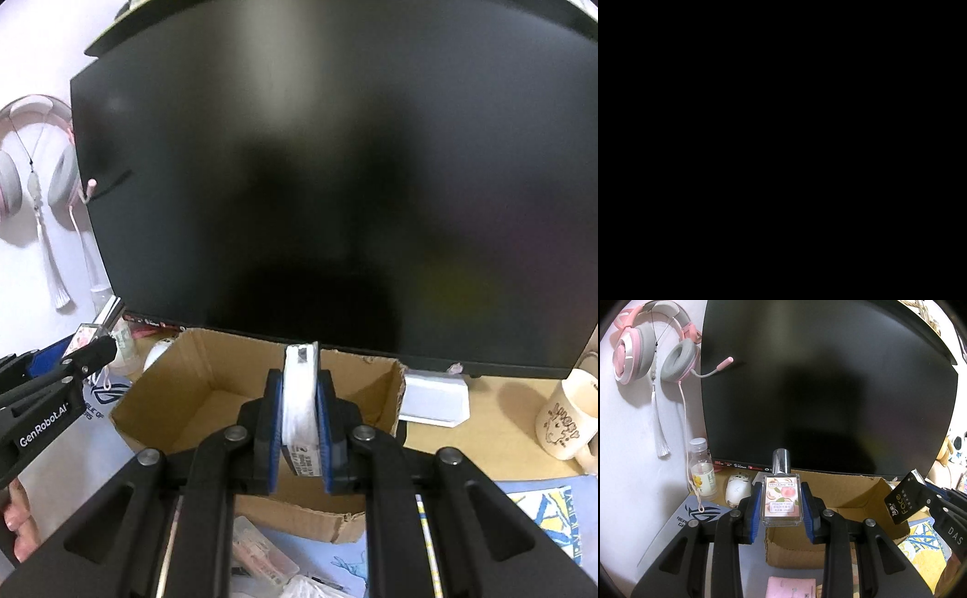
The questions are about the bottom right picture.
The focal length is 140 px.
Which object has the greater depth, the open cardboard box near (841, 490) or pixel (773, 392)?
open cardboard box near (841, 490)
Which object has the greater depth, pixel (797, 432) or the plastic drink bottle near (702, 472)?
plastic drink bottle near (702, 472)
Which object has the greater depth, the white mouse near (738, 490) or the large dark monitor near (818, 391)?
white mouse
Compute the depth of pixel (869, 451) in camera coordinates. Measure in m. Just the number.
0.238
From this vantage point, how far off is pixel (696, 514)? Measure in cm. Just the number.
25.4
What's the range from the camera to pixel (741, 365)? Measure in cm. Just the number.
18.0
